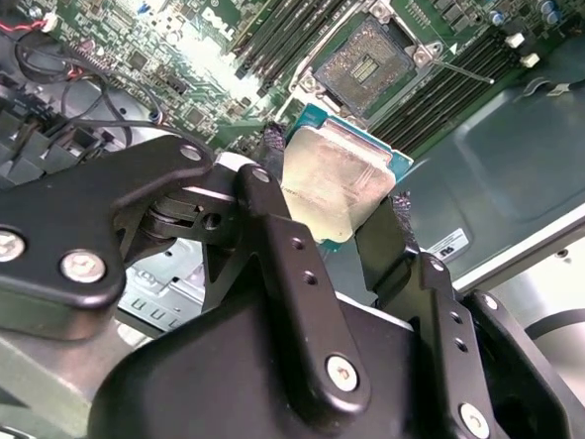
Which sits in front relative to the camera, point 180,158 or point 578,379?
point 180,158
Compute the depth of point 189,122 in camera coordinates.
around 32.8 centimetres
Please estimate how far point 189,122 lies from point 204,329.
around 28.8 centimetres
Estimate the distance from the camera to point 209,243.
around 11.4 centimetres
Can you estimate how far point 578,379 is from point 180,158?
around 35.4 centimetres
I want the one farther from the camera, point 363,250 or point 204,329.
point 363,250
How far from the camera would you say point 490,162 is?
around 27.1 centimetres
